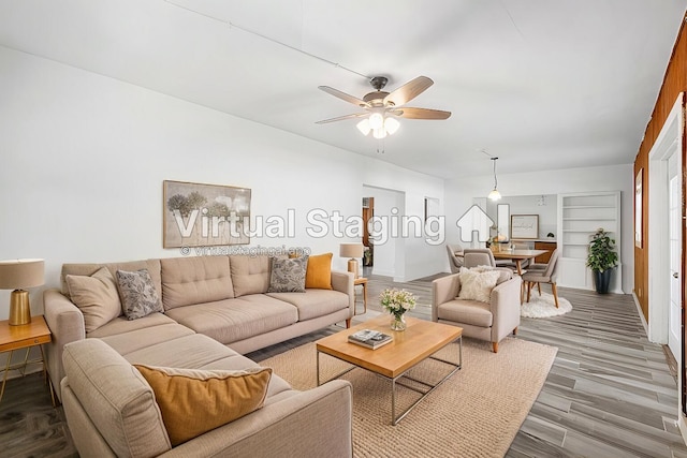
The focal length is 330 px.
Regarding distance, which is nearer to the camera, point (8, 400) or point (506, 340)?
point (8, 400)

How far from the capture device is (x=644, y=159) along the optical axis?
14.4 feet

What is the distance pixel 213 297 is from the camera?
3377 mm

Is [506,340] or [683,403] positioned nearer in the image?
[683,403]

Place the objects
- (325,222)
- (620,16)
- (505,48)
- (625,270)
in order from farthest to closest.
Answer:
(625,270), (325,222), (505,48), (620,16)

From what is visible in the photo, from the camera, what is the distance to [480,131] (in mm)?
4520

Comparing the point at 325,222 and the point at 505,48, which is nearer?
the point at 505,48

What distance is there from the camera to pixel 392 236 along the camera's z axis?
25.4ft

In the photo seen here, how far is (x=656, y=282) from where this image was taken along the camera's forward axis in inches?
137

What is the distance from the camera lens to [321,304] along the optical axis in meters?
3.61

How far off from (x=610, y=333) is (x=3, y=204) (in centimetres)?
621

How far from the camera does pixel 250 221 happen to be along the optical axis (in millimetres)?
4262

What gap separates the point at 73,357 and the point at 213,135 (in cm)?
306

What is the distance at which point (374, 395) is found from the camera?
2.51m

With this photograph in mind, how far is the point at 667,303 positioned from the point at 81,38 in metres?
5.91

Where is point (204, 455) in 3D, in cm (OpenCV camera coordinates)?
(-40, 66, 96)

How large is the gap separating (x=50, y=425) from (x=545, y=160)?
7.62m

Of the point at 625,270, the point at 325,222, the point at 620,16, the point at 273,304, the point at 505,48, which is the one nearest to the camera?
the point at 620,16

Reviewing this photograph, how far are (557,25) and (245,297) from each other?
11.5 feet

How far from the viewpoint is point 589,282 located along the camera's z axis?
677cm

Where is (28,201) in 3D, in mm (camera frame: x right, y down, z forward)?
(-2584, -229, 2695)

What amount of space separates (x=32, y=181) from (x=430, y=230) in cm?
760

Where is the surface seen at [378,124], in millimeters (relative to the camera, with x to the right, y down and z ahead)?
(301, -900, 2840)
